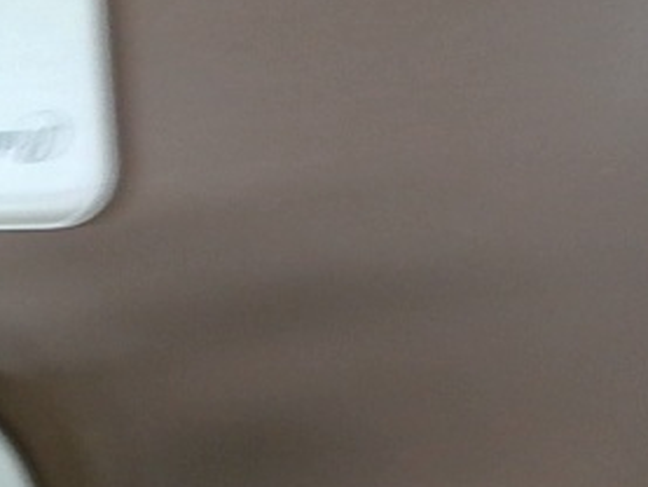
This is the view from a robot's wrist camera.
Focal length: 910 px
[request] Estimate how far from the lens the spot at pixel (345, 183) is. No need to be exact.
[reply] 47 cm.
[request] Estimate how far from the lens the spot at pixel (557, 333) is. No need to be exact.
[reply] 45 cm.
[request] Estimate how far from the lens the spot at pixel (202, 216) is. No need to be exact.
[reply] 49 cm.
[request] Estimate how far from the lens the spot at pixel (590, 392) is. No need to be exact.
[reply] 45 cm.
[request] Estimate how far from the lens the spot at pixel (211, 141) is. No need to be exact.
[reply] 49 cm.
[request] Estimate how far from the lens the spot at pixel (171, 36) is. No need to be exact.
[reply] 48 cm.
